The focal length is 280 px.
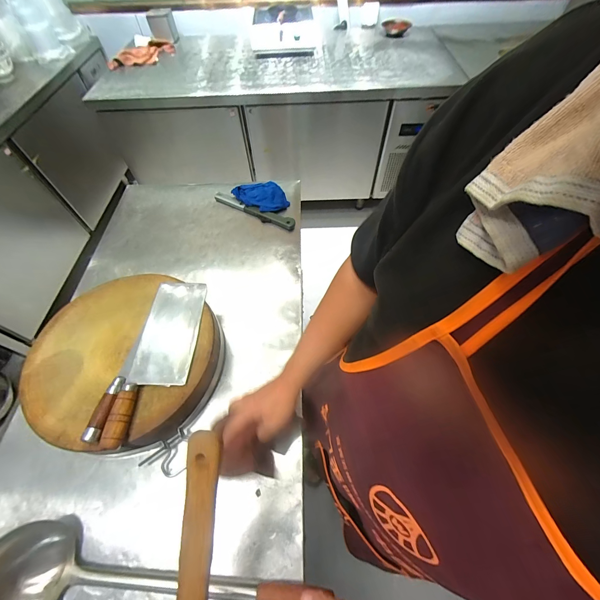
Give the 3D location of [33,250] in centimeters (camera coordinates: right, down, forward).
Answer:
(-169.6, -31.4, 181.1)

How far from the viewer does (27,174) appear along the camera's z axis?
153.5 centimetres

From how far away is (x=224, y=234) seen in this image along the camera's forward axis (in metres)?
0.839

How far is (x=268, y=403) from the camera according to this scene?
456 mm

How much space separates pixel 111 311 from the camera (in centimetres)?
62.7

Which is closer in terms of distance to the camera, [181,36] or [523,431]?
[523,431]

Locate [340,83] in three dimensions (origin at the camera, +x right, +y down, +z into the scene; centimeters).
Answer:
(20.1, -107.0, 140.1)

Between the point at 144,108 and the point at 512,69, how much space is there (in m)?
1.795

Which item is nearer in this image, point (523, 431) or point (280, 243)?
point (523, 431)

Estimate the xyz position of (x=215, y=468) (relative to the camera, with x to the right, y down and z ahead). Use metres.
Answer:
(-0.091, 0.182, 0.306)

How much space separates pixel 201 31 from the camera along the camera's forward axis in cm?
194.9

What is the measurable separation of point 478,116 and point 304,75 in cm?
164.8

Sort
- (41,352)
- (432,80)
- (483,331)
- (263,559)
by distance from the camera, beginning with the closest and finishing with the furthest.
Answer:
1. (483,331)
2. (263,559)
3. (41,352)
4. (432,80)

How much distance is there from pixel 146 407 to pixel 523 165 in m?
0.591

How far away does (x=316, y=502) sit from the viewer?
1.116 m

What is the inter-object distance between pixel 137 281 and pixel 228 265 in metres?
0.223

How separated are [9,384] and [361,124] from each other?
209.6 centimetres

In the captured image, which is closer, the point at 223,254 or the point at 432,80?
the point at 223,254

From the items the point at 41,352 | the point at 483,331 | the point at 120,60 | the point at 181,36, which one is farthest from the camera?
the point at 181,36

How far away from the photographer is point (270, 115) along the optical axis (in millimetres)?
1459

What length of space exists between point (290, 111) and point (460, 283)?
5.110 ft

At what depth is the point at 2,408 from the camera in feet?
3.859

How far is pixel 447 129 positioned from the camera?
20.0 centimetres
